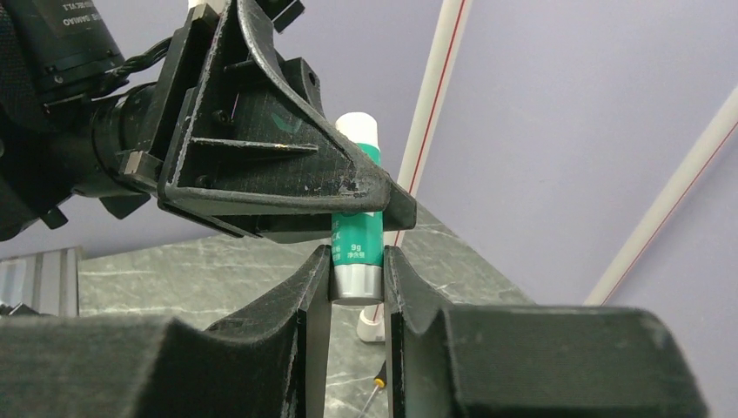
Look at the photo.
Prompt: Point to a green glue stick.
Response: column 358, row 235

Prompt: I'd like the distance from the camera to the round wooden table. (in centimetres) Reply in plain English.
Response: There isn't a round wooden table in this view.

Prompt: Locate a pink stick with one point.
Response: This photo doesn't show any pink stick.

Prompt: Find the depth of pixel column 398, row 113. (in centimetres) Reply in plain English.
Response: Roughly 84.3 centimetres.

